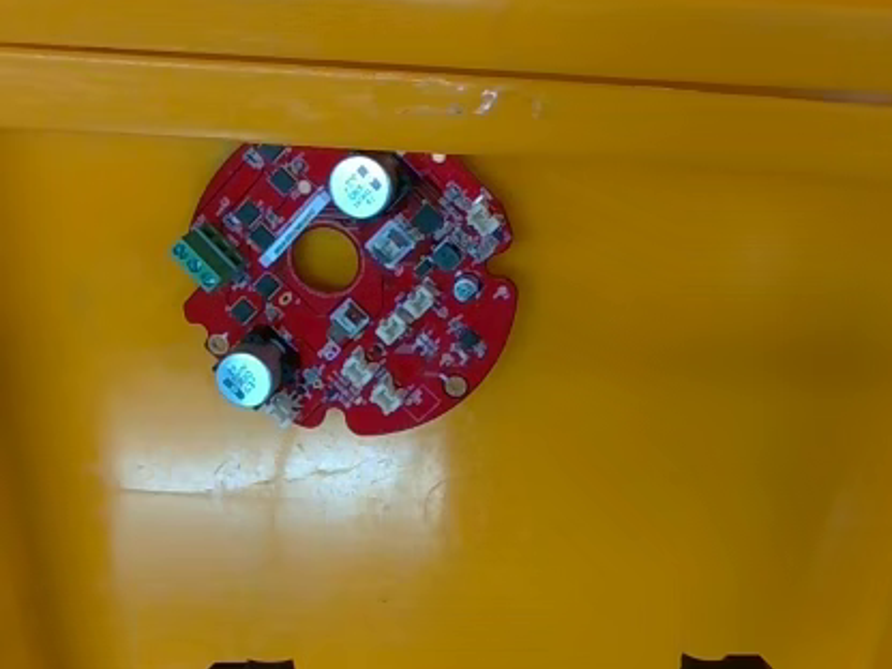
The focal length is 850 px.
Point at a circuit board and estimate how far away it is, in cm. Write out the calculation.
Position in the image: (423, 311)
Edges: (196, 282), (515, 301)
Size in pixels = √((515 - 196)² + (301 - 282)²) = 320 px
Actual size ≈ 8.5 cm
Depth = focal length · actual size / size in pixels = 850 · 8.5 / 320 = 22.6 cm
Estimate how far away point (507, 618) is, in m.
0.296
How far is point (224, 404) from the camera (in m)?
0.259
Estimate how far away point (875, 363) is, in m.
0.252
